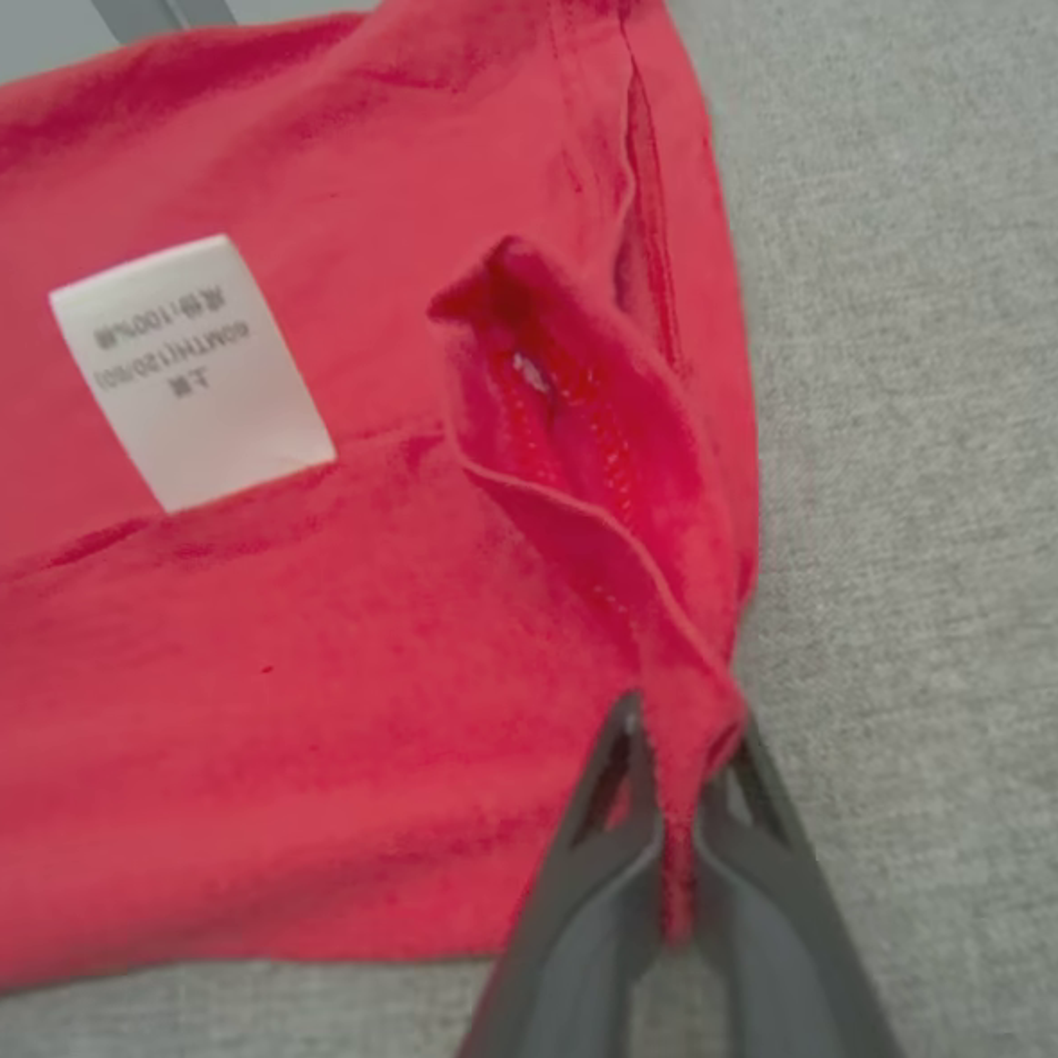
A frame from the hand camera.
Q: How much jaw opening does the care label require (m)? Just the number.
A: 0.026
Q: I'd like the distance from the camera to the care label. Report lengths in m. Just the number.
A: 0.121
